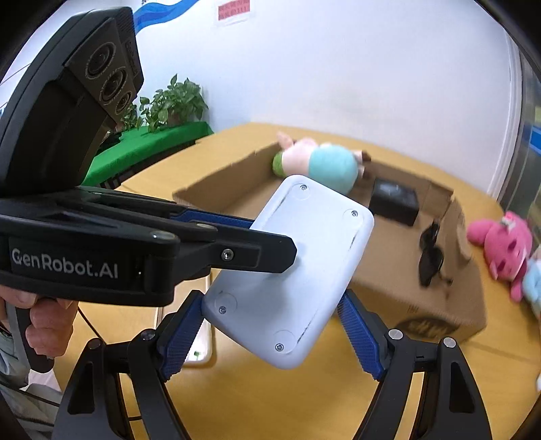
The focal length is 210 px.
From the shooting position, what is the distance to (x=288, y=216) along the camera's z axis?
11.2 cm

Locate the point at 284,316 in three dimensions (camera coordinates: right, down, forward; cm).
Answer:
(0.6, 4.1, 9.7)

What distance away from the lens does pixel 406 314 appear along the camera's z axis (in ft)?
0.509

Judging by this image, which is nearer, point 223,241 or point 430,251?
point 223,241

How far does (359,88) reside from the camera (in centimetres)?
64.1

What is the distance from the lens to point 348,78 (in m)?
0.638

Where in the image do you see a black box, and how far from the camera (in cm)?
[394,200], 33.5 cm

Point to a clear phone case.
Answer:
(203,338)

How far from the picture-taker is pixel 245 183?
1.334ft

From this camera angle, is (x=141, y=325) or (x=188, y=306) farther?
(x=141, y=325)

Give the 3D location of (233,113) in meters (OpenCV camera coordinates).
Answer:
(-0.221, -0.674, 1.039)

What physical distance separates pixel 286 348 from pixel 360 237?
0.068 metres

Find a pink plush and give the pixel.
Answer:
[500, 244]

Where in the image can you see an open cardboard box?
(423, 305)

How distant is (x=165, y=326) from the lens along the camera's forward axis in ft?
0.253

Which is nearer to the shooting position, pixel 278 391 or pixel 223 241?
pixel 223 241

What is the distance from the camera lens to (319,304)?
0.097 metres

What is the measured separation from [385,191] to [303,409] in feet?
1.251

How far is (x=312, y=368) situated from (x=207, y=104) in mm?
1363

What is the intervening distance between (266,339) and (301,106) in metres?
0.979

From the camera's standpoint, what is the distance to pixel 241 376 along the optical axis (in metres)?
0.183
